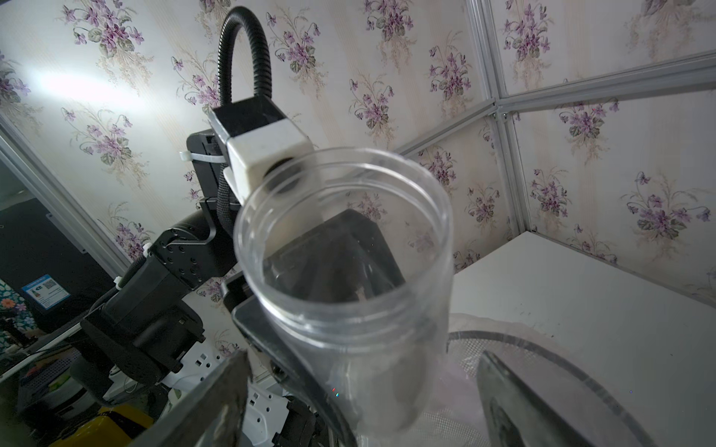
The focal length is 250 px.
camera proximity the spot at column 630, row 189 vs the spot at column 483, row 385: The spot at column 483, row 385
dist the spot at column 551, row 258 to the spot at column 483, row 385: 74.7 cm
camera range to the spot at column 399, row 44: 60.3 cm
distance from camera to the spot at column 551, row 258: 66.6 cm
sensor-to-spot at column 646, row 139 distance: 45.7 cm
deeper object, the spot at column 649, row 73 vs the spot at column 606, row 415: The spot at column 649, row 73
